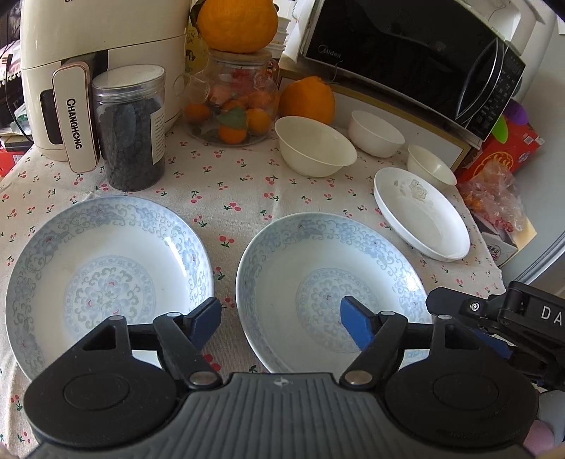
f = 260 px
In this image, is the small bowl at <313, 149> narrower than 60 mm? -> Nope
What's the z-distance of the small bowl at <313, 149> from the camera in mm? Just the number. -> 365
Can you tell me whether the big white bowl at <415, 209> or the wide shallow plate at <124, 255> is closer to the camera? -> wide shallow plate
